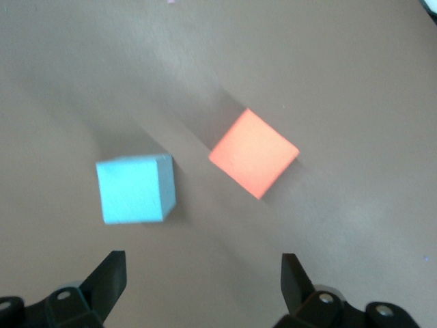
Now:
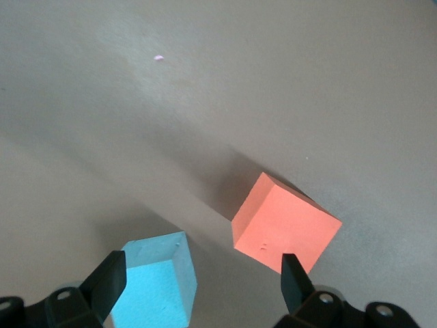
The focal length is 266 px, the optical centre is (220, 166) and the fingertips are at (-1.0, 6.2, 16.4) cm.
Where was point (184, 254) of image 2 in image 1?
[167, 169]
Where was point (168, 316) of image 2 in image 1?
[147, 208]
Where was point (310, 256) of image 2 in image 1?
[269, 175]
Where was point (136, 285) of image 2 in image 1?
[124, 178]
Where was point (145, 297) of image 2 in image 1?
[130, 191]
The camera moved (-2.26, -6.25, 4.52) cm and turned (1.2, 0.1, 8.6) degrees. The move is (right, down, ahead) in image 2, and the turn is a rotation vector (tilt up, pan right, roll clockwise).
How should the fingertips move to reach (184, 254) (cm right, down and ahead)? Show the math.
Match in image 1: (167, 169)
Lens distortion: small
With the camera's turn undone = (167, 169) rotated by (-1.2, -0.1, -8.6) degrees = (168, 182)
Disparity in y = 182 - 254 = -72 px
Pixels from centre = 182 - 166 = 16 px
Depth = (focal length * move down - pixels from centre * move ahead) / disparity = (266 * (-6.25) - 16 * 4.52) / (-72) = (-1662.5 - 72.32) / (-72) = -1734.82 / (-72) = 24.1 cm
Right of the camera = (x - centre x) * depth / focal length = (184 - 220) * 24.1 / 266 = -3.3 cm
Down from the camera = (y - centre y) * depth / focal length = (254 - 166) * 24.1 / 266 = 8.0 cm
From the fingertips = (right, down, depth) - fingertips = (-3.3, 8.0, 24.1) - (-1.0, 6.2, 16.4) = (-2.3, 1.8, 7.7) cm
If I closed now, would that point be between the fingertips? no
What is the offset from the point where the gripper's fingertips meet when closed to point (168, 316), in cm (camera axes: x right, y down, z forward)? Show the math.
Match in image 1: (147, 208)
Lens distortion: small
With the camera's turn undone = (147, 208) rotated by (-1.2, -0.1, -8.6) degrees = (154, 224)
Disparity in y = 224 - 316 = -92 px
Pixels from centre = 224 - 166 = 58 px
Depth = (focal length * move down - pixels from centre * move ahead) / disparity = (266 * (-6.25) - 58 * 4.52) / (-92) = (-1662.5 - 262.16) / (-92) = -1924.66 / (-92) = 20.9 cm
Right of the camera = (x - centre x) * depth / focal length = (168 - 220) * 20.9 / 266 = -4.1 cm
Down from the camera = (y - centre y) * depth / focal length = (316 - 166) * 20.9 / 266 = 11.8 cm
From the fingertips = (right, down, depth) - fingertips = (-4.1, 11.8, 20.9) - (-1.0, 6.2, 16.4) = (-3.1, 5.6, 4.5) cm
If I closed now, would that point be between the fingertips? no
